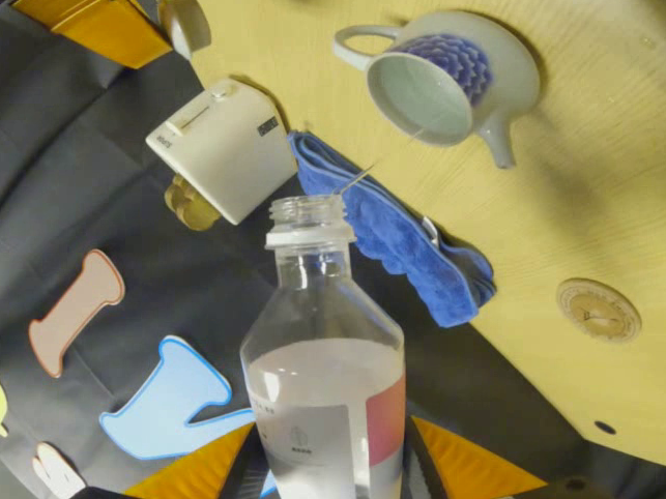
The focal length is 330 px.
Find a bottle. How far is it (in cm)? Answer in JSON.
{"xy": [321, 348], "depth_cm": 9.8}
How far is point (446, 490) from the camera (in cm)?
7.6
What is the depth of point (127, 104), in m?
0.636
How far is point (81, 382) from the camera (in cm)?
50.9
